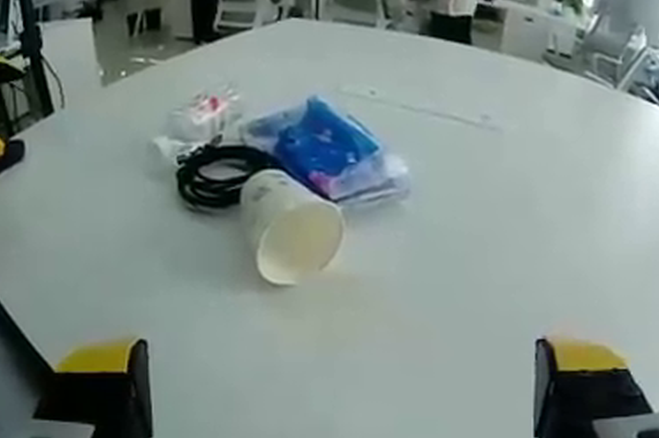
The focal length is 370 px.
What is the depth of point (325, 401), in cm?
20.4
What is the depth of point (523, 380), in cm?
21.2
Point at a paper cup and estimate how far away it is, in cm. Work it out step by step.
Pixel: (295, 226)
Opposite edges: (247, 237), (338, 208)
Apparent span = sqrt((338 - 247)^2 + (237 - 208)^2) = 96 px
True span: about 7.0 cm
Depth = focal length * true span / apparent span = 370 * 7.0 / 96 = 27.0 cm
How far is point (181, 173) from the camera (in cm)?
37.4
